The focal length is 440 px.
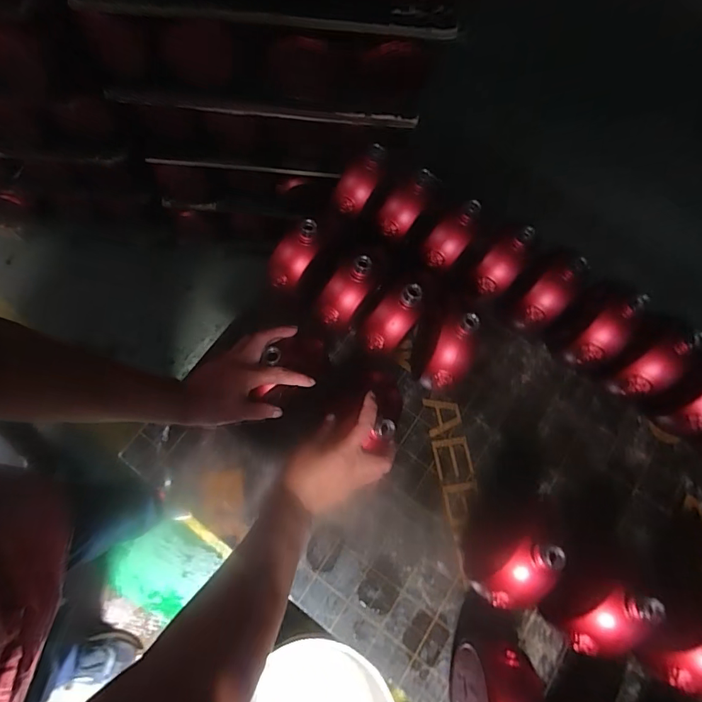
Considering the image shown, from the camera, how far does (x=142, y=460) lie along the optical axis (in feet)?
1.950

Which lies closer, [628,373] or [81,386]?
[81,386]

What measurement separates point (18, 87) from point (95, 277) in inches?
26.82

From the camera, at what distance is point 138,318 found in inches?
53.63

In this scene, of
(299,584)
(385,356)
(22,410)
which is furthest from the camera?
(385,356)

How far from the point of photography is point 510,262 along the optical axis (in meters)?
0.628

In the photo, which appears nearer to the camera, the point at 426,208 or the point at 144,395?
the point at 144,395

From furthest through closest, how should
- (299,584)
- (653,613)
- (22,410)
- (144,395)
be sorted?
(299,584) → (653,613) → (144,395) → (22,410)

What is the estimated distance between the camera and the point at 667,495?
696mm

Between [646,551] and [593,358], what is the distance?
0.265 m

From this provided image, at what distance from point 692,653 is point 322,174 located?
949 mm

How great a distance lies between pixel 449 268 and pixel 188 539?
0.949 meters

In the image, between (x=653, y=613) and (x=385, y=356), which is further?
(x=385, y=356)

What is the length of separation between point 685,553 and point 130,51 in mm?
1110

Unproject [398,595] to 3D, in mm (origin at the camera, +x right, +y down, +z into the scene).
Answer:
(58, 320, 607)

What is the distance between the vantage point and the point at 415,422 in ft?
2.205

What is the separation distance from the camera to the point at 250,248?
4.147 ft

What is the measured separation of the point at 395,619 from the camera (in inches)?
23.61

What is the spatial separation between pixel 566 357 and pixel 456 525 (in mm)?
289

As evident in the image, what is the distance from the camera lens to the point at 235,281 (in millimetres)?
1297

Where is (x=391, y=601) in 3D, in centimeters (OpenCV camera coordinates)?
(4.9, 32.6, 60.4)

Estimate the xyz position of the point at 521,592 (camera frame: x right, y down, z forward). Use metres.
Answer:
(0.184, 0.265, 0.523)

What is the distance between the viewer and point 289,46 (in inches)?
26.49
